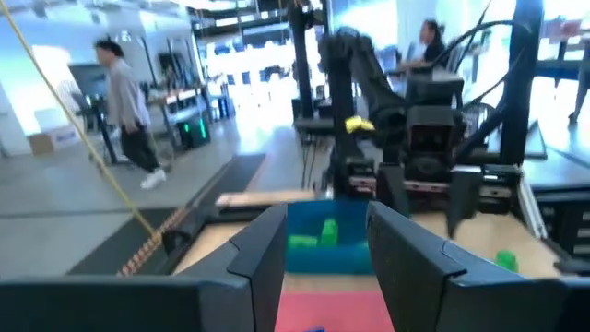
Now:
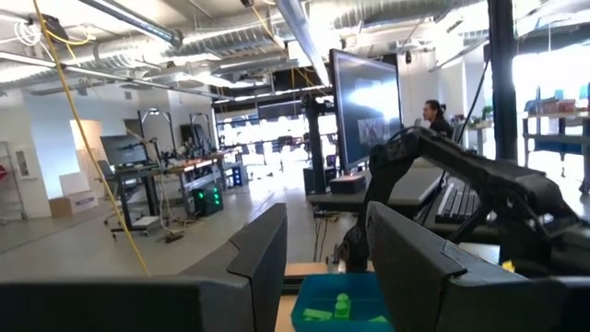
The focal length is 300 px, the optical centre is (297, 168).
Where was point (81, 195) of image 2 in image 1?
[61, 131]
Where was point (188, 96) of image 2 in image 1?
[164, 20]
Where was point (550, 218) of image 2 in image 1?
moved
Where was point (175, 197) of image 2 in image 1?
[160, 131]
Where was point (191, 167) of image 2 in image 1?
[173, 98]
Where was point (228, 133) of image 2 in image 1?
[211, 61]
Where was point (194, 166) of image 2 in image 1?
[177, 97]
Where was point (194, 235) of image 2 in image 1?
[183, 168]
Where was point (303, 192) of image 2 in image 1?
[292, 122]
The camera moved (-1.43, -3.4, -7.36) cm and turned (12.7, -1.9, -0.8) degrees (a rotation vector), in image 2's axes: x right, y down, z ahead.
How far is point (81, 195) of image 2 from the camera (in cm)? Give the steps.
In image 1: (61, 131)
Lens distortion: small
With the camera's turn undone = (61, 131) rotated by (-12.7, 1.9, 0.8) degrees = (78, 195)
Shift in x = 78 − 81 = -3 px, too small to triangulate
Estimated depth ≈ 554.9 cm
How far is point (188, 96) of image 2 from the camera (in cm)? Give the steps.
In image 1: (164, 20)
Lens distortion: small
With the camera's turn undone = (164, 20) rotated by (-12.7, 1.9, 0.8) degrees = (187, 95)
Shift in x = 187 − 188 = -1 px, too small to triangulate
Estimated depth ≈ 583.2 cm
